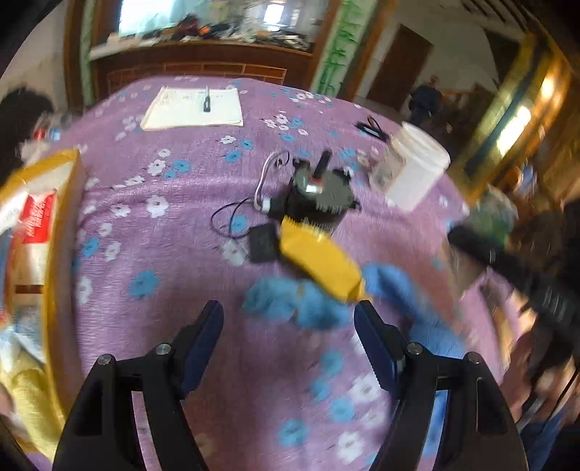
1. Does the camera see the surface at 313,163 at a greater distance than the surface at 126,320? Answer yes or no.
yes
2. Range to the surface at 315,309? Answer in cm.
14.9 cm
3. What's the distance to the surface at 199,291 from the camera position? Answer in cm.
16.1 cm
4. Which is the closer of the two, the surface at 351,221 or the surface at 438,128?
the surface at 351,221
5. Estimate depth: the surface at 358,384. Answer in cm.
14.6 cm
6. How far would I have to move to get from the surface at 199,291 to the surface at 313,163 in a straight line? Answer in cm.
23.5 cm
